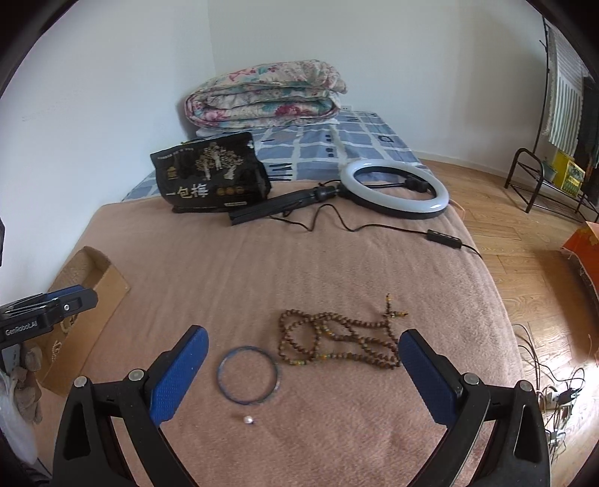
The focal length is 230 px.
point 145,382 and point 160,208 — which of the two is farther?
point 160,208

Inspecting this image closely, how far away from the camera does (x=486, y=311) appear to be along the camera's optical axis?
25.1 cm

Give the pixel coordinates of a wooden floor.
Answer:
[524, 232]

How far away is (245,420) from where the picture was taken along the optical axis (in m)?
0.189

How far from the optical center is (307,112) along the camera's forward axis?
89.0 centimetres

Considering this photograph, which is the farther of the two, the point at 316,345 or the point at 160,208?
the point at 160,208

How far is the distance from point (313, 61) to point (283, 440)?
1.171 metres

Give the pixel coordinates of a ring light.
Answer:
(396, 191)

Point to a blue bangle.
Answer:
[221,374]

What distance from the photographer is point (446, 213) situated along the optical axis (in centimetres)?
41.3

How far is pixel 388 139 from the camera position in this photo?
79.1 centimetres

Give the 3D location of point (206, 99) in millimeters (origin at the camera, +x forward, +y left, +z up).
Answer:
(816, 442, 750)

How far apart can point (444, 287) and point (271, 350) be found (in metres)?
0.253

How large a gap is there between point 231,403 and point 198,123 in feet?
3.784

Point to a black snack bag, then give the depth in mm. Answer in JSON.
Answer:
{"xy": [213, 175], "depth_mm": 393}

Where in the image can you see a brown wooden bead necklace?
(337, 337)

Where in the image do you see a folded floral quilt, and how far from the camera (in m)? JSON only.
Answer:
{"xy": [265, 97], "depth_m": 0.840}

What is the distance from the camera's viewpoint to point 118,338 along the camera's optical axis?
253mm

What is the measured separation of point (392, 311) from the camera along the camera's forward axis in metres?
0.268

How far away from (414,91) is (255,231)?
1489 mm

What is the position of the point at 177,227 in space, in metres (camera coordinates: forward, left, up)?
(0.427, 0.256, 0.068)

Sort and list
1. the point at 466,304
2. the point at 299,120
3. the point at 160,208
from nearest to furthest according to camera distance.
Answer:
the point at 466,304
the point at 160,208
the point at 299,120

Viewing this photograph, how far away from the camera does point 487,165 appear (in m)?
1.289
